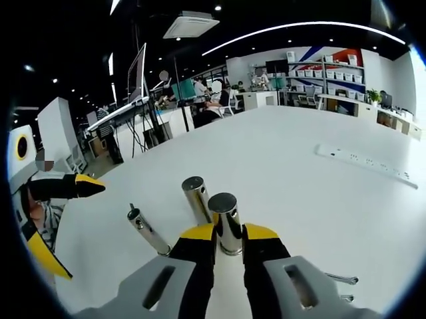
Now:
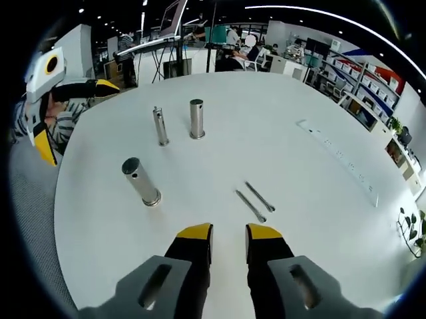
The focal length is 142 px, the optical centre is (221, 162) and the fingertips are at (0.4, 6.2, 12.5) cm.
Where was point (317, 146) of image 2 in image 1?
[344, 166]
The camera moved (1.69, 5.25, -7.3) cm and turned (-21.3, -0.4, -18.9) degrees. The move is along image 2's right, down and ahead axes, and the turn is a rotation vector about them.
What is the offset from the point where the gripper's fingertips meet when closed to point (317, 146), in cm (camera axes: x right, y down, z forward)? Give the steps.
In image 1: (344, 166)
Lens distortion: too large to triangulate
Depth by eye ≈ 25.6 cm
Right of the camera ≈ 20.8 cm
Down from the camera ≈ -3.5 cm
Offset = (right, down, depth) - fingertips = (20.8, -3.5, 25.6) - (0.4, 6.2, 12.5) = (20.4, -9.7, 13.1) cm
Between the fingers? no
